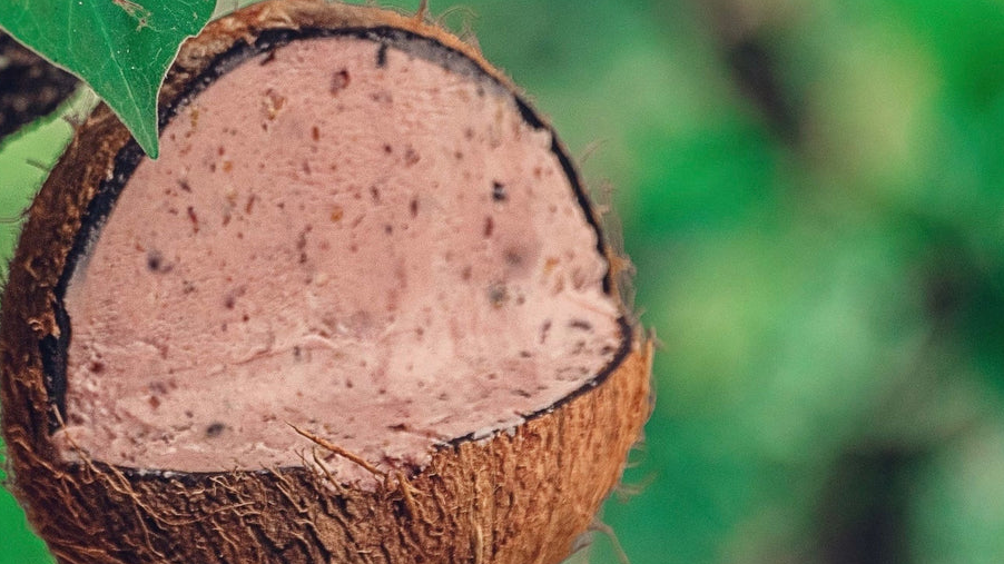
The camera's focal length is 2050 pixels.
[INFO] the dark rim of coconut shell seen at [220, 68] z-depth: 349mm
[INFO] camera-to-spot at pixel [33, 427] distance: 357mm
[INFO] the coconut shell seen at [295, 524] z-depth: 349mm
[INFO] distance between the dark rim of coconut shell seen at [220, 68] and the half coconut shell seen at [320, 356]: 53mm
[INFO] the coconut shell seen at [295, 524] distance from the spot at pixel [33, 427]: 49mm
